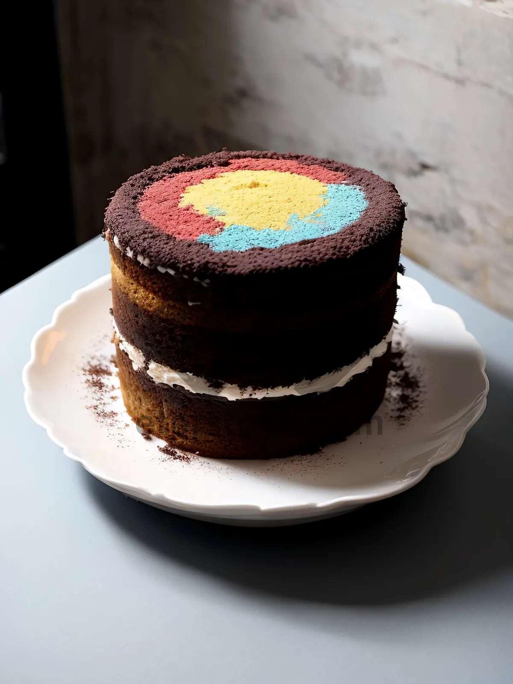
**How far is it from the white plate at (273, 477) over to the layered cake at (255, 300)? Answer in a sentence.**
A straight line from the white plate at (273, 477) to the layered cake at (255, 300) would be 10.1 cm long.

**Depth estimate for the layered cake at (255, 300), please. Answer in a sentence.**
The layered cake at (255, 300) is at a depth of 61.3 cm.

**Please report the distance between the lens and the white plate. Answer in a sentence.**
The white plate appears at a camera distance of 65.0 cm.

**How far does the camera sit from the surface at (42, 582)? Answer in a sentence.**
Seen from the camera, the surface at (42, 582) lies at a depth of 60.7 cm.

**What's the 3D distance the surface at (42, 582) to the surface at (203, 562)? Answer in a sentence.**
A straight line from the surface at (42, 582) to the surface at (203, 562) would be 8.2 cm long.

